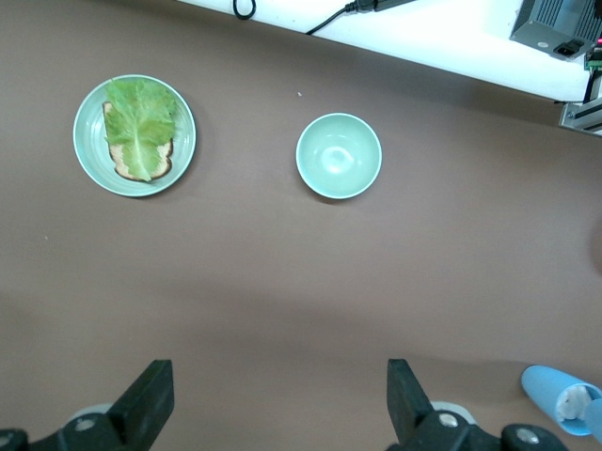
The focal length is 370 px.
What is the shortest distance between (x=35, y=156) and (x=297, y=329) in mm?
538

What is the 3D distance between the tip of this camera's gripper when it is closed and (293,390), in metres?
0.513

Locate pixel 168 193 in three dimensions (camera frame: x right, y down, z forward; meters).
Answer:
(-0.231, -0.063, 0.623)

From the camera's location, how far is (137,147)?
1.913ft

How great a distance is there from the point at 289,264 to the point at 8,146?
0.519m

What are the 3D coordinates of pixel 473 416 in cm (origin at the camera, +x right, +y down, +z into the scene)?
(29.9, 33.0, 63.7)

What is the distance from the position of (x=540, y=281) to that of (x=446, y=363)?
0.220 meters

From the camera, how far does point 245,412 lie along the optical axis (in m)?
0.628

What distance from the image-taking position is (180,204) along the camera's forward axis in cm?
62.4

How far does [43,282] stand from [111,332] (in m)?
0.144

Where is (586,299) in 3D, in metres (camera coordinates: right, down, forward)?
(0.500, 0.123, 0.639)

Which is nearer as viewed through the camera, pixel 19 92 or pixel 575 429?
pixel 575 429

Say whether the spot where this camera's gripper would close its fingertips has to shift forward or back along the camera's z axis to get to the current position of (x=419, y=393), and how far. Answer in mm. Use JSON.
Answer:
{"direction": "back", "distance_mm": 44}

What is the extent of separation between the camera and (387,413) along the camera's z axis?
0.633 meters

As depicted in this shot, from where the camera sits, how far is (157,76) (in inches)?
24.44

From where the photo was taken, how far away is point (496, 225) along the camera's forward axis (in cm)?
63.5

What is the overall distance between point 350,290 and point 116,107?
49.3cm

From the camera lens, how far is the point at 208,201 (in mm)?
624

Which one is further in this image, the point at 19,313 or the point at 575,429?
the point at 19,313

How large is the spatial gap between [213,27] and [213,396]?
2.091 ft

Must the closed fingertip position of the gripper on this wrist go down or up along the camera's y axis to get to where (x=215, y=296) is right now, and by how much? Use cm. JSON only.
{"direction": "down", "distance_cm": 5.3}

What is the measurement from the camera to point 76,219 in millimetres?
620

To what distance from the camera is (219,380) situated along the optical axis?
0.627m

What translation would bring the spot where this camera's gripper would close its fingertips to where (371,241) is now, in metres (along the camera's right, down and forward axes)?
(0.126, -0.043, 0.466)
